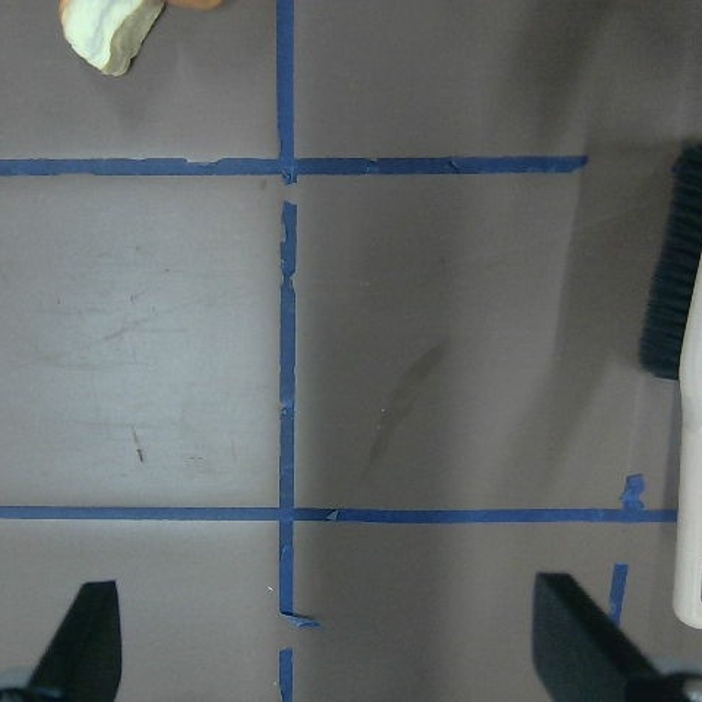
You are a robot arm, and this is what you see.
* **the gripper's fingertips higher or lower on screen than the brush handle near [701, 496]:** lower
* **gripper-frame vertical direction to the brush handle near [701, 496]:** down
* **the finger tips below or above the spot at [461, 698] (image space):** above
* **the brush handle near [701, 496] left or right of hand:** right
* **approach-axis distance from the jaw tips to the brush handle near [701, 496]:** 229 mm
